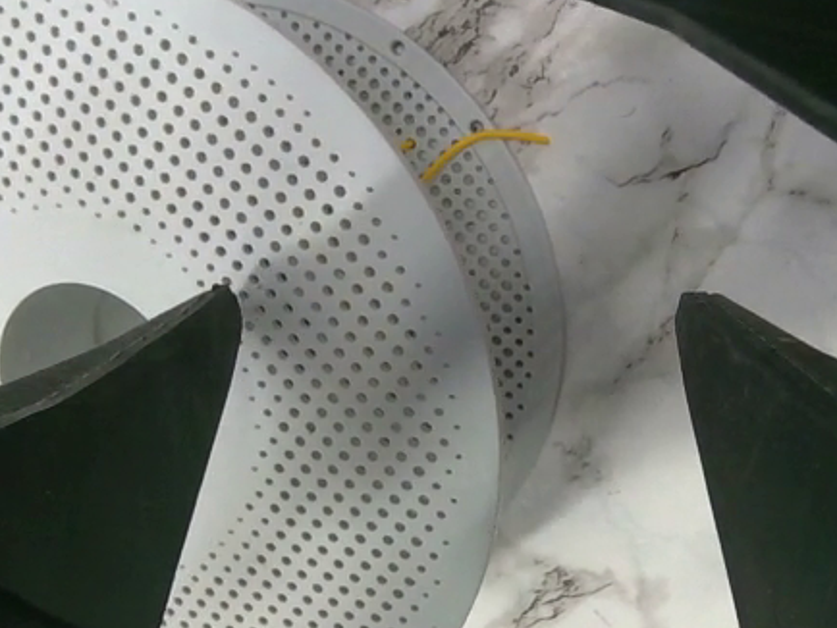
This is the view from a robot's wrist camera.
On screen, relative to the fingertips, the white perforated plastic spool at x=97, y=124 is higher.
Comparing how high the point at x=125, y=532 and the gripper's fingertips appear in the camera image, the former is lower.
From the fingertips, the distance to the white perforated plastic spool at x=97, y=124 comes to 86 mm.
